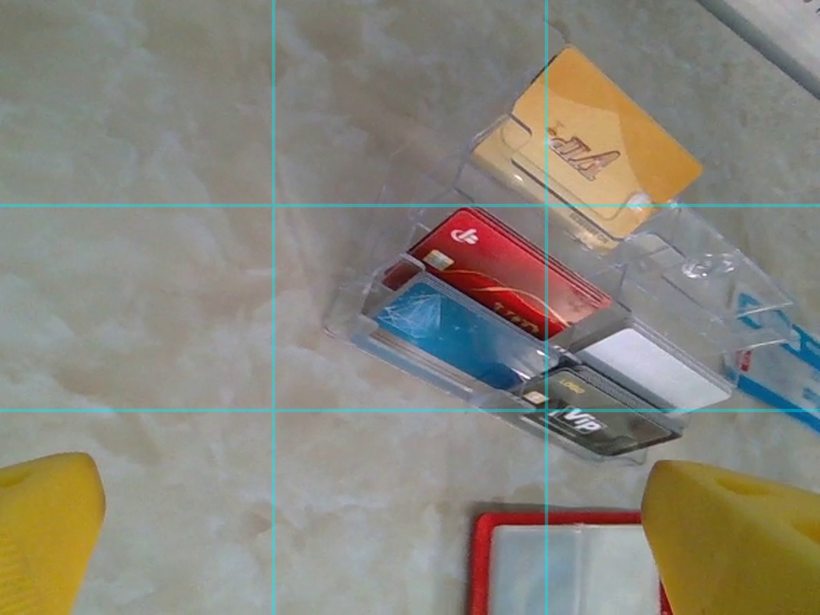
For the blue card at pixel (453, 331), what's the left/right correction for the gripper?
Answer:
In the left-right direction, the blue card at pixel (453, 331) is displaced from the claw by 0.037 metres to the right.
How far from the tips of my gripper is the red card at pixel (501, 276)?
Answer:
The red card at pixel (501, 276) is located 0.157 metres from the end effector's fingertips.
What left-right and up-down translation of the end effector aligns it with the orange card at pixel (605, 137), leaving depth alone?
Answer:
The end effector points straight at the orange card at pixel (605, 137) after shifting 0.093 metres to the right and 0.031 metres up.
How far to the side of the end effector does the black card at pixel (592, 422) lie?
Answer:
The side offset from the fingertips to the black card at pixel (592, 422) works out to 0.117 metres to the right.
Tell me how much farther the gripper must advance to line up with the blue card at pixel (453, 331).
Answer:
In the gripper's forward direction, the gap from the tips to the blue card at pixel (453, 331) measures 0.143 metres.
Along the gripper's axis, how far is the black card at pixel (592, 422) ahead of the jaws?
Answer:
The black card at pixel (592, 422) lies ahead of the gripper tips, along the gripper axis, by 0.159 metres.
